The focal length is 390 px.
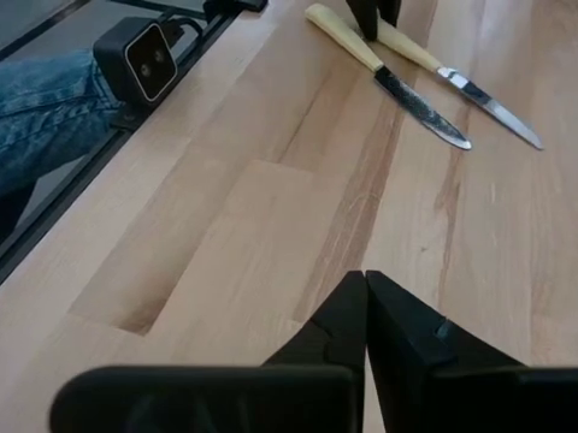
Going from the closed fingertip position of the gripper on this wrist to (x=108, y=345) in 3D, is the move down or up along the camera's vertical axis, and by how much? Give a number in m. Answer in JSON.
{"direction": "down", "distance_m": 0.044}

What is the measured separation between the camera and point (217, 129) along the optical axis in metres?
0.28

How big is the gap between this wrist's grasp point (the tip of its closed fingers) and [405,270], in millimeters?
113

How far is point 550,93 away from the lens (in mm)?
293

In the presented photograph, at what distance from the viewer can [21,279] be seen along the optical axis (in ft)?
0.73

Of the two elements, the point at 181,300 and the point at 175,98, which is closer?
the point at 181,300

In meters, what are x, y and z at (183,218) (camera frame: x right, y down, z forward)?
(-0.063, 0.001, 0.240)

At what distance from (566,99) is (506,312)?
204mm

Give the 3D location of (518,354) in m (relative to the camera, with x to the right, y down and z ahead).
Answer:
(0.113, 0.068, 0.180)

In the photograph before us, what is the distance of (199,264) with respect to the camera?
0.725 ft

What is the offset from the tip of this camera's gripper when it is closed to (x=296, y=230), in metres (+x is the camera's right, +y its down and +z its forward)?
(-0.016, -0.011, 0.123)

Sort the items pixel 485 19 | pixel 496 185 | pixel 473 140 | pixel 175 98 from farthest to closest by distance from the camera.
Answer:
pixel 485 19, pixel 175 98, pixel 473 140, pixel 496 185

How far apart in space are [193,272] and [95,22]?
224.1 centimetres

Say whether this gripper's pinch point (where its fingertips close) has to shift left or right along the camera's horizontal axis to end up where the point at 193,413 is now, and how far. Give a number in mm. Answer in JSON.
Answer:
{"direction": "left", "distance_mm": 29}

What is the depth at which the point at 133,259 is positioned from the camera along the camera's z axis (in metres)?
0.23

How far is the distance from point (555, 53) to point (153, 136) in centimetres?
34.9

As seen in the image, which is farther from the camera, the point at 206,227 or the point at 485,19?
the point at 485,19

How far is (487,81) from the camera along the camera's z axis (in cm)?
30.6

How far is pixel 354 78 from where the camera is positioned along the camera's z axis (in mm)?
314

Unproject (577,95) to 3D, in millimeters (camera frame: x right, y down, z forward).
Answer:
(232, -98, 291)

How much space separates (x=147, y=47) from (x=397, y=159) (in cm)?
18.9

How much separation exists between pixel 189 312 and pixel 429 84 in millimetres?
249

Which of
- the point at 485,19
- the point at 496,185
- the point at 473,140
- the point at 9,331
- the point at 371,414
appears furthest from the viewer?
the point at 485,19

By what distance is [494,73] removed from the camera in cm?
31.1

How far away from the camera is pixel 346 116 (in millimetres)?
288

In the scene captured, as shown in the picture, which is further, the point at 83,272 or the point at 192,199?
the point at 192,199
